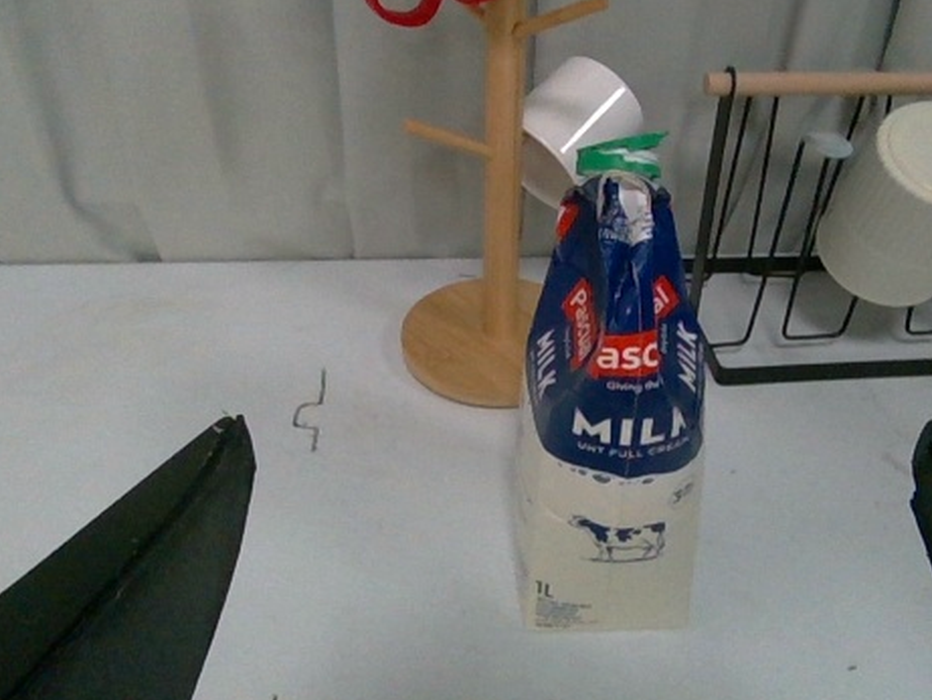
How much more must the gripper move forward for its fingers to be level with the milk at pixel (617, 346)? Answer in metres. About 0.130 metres
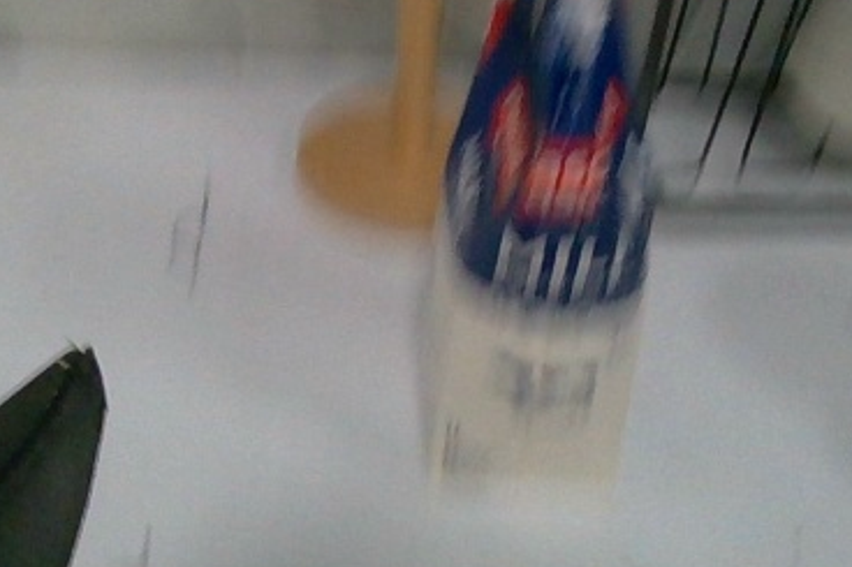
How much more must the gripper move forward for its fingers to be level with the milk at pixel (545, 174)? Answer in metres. About 0.137 metres
